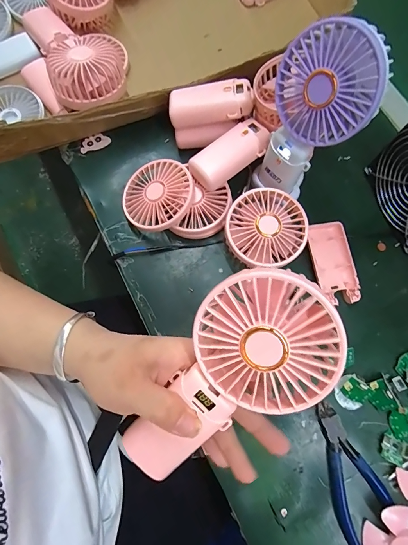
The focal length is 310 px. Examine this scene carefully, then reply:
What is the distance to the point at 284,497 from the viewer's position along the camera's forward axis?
304 millimetres

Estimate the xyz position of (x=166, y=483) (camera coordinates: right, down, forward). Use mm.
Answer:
(-55, 308, 455)

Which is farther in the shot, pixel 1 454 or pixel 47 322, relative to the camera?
pixel 47 322

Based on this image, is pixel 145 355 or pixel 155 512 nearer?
pixel 145 355

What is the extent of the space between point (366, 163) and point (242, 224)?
194 mm

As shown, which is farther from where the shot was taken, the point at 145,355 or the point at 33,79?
the point at 33,79

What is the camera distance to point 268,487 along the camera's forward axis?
308mm

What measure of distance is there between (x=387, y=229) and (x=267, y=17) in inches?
14.79

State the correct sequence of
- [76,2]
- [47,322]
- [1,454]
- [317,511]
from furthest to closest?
1. [76,2]
2. [317,511]
3. [47,322]
4. [1,454]

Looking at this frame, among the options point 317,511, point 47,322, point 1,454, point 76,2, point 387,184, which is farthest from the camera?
point 76,2

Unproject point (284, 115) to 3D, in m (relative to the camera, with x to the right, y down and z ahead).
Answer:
(0.073, -0.143, 0.285)

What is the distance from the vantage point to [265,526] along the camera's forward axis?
0.300 m

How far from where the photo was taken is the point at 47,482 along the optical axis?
0.233 m

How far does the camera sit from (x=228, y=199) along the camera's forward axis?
1.210 ft

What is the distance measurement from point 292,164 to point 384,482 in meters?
0.330

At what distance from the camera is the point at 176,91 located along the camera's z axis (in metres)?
0.364

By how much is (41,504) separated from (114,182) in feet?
1.063

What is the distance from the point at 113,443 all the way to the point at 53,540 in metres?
0.135

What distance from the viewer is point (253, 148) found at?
0.345m

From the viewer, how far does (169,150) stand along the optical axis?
411mm

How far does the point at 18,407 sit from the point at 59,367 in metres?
0.039

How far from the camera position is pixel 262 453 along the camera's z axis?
0.318 meters

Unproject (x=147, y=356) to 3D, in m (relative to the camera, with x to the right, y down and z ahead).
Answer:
(-0.040, 0.060, 0.223)
